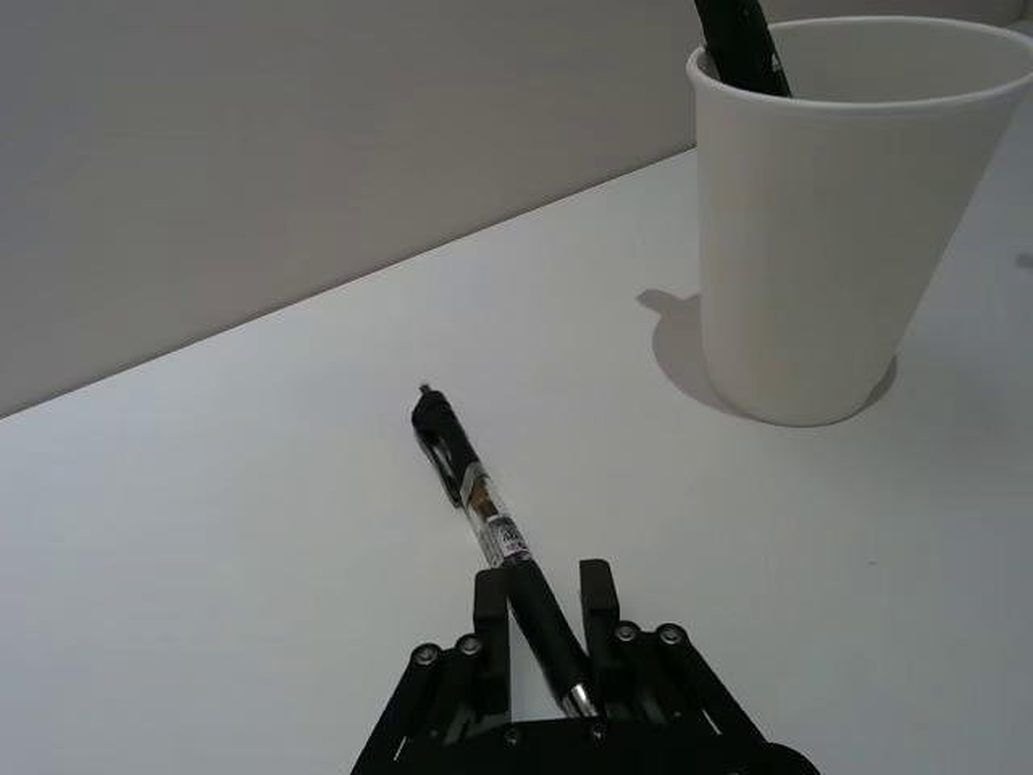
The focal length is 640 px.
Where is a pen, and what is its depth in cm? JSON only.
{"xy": [560, 657], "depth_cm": 17.2}
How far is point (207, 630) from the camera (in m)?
0.19
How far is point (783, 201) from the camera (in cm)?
17.4
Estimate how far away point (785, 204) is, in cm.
17.5
